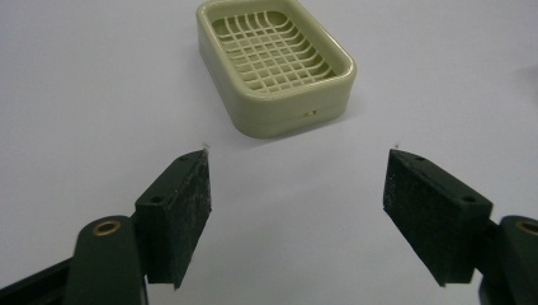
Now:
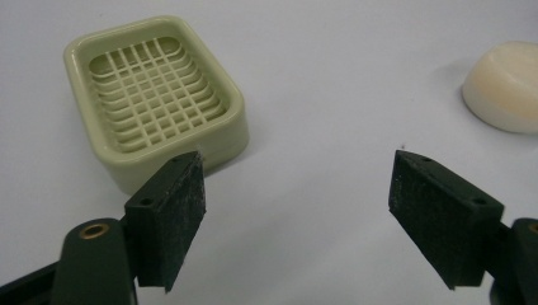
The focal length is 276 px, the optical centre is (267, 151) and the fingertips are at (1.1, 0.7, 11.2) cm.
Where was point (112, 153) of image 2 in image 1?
[245, 88]
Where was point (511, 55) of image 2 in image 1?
out of view
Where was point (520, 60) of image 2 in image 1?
out of view
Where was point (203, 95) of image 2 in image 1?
[311, 62]
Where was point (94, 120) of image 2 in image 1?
[231, 64]
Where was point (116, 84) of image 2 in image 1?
[234, 44]
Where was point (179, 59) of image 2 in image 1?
[286, 30]
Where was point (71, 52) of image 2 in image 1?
[203, 12]
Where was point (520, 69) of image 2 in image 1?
out of view
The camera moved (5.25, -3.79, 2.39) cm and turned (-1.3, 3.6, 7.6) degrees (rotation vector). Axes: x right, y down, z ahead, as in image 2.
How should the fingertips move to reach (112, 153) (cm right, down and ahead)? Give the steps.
Same point in image 1: (245, 88)
Lens distortion: small
Without the rotation = (245, 88) rotated by (1.3, -3.6, -7.6) degrees = (219, 86)
Disparity in x = 219 - 112 = 107 px
Pixels from centre = 219 - 267 = -48 px
Depth = (focal length × move right - pixels from centre × move ahead) / disparity = (276 × 5.25 - (-48) × 2.39) / 107 = (1449 - (-114.72)) / 107 = 1563.72 / 107 = 14.6 cm
Right of the camera = (x - centre x) × depth / focal length = (112 - 267) × 14.6 / 276 = -8.2 cm
Down from the camera = (y - centre y) × depth / focal length = (153 - 151) × 14.6 / 276 = 0.1 cm
Offset = (right, down, depth) - fingertips = (-8.2, 0.1, 14.6) - (1.1, 0.7, 11.2) = (-9.3, -0.6, 3.4) cm
Between the fingers? no
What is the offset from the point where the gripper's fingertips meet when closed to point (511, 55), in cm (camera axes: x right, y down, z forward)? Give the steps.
Same point in image 1: out of view, so can't triangulate
Depth by eye ≈ 18.8 cm
Right of the camera ≈ 16.8 cm
Down from the camera ≈ -6.7 cm
Offset = (right, down, depth) - fingertips = (16.8, -6.7, 18.8) - (1.1, 0.7, 11.2) = (15.7, -7.4, 7.6) cm
Between the fingers? no
